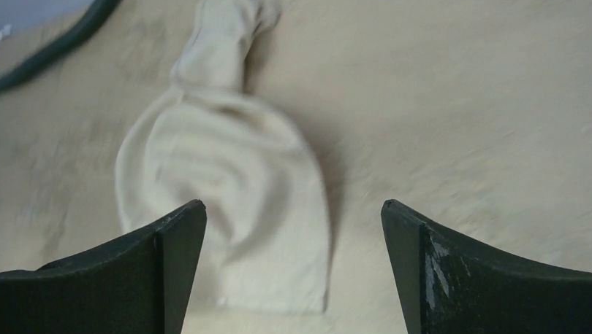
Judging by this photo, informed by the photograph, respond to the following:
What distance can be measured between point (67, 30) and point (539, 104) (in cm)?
61.5

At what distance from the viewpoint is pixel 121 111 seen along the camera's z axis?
42.9 centimetres

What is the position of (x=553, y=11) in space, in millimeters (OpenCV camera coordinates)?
(209, -126, 256)

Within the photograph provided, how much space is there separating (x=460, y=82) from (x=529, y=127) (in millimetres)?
65

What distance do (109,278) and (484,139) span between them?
26.9cm

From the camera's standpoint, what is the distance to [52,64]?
1.693ft

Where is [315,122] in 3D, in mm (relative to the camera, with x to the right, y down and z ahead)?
(19, -43, 314)

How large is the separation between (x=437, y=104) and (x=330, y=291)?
18.5 cm

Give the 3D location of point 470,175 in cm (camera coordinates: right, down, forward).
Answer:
(13.8, 0.7, 25.0)

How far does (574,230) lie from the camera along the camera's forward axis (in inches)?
8.52

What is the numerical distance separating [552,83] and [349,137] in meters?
0.162

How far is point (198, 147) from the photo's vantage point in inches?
12.73

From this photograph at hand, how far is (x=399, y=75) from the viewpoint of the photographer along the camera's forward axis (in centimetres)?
29.3

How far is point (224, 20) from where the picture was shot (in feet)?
1.227

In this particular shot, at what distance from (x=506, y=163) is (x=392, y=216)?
0.164 metres

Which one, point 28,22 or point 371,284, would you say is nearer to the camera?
point 371,284

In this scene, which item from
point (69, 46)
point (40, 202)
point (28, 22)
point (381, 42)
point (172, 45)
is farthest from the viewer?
point (28, 22)

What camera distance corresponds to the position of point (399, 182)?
0.885 feet

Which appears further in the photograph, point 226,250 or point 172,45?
point 172,45

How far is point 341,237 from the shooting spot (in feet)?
0.908

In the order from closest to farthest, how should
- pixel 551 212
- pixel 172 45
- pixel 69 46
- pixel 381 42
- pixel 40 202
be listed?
pixel 551 212 < pixel 381 42 < pixel 172 45 < pixel 40 202 < pixel 69 46

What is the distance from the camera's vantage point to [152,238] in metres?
0.096

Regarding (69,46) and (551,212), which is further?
(69,46)
